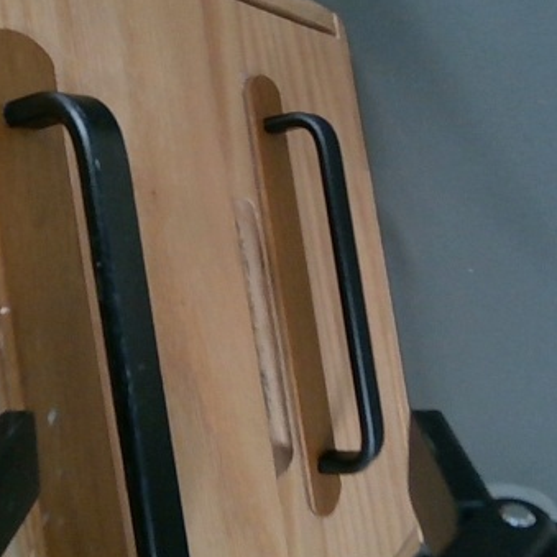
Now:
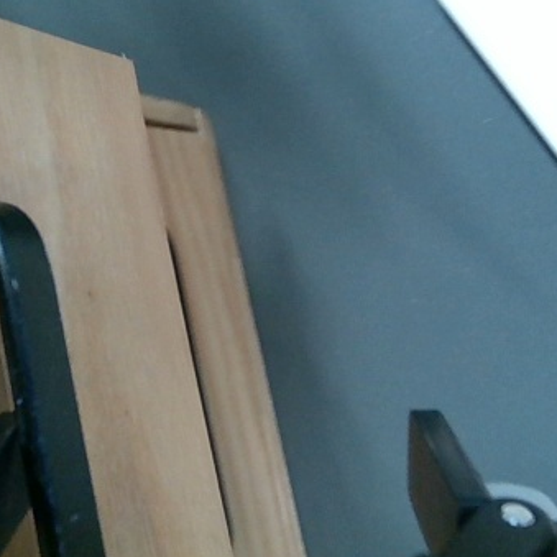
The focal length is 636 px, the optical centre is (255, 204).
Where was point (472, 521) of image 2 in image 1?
on the gripper
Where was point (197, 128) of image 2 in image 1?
[335, 33]
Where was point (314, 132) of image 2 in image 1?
[462, 39]
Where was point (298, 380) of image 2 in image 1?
[424, 297]
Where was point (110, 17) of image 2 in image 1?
out of view
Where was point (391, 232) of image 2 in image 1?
[543, 147]
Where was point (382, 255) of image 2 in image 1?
[529, 171]
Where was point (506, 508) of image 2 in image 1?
on the gripper
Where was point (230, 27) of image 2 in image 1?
out of view
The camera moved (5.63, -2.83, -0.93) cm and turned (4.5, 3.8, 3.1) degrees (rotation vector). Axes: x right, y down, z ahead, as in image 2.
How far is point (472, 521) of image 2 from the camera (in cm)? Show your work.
Same point in image 1: it moves with the camera, so can't triangulate
Depth by eye ≈ 9.6 cm
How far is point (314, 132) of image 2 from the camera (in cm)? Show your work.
Same point in image 1: (462, 39)
Lens distortion: small
Corrected for the turn = (462, 39) rotated by (-4.5, -3.8, -3.1) degrees = (406, 84)
Parallax in x = 406 - 314 = 92 px
Pixels from centre = 406 - 255 = 151 px
Depth = (focal length × move right - pixels from centre × move ahead) / parallax = (636 × 5.63 - 151 × (-0.93)) / 92 = (3580.68 - (-140.43)) / 92 = 3721.11 / 92 = 40.4 cm
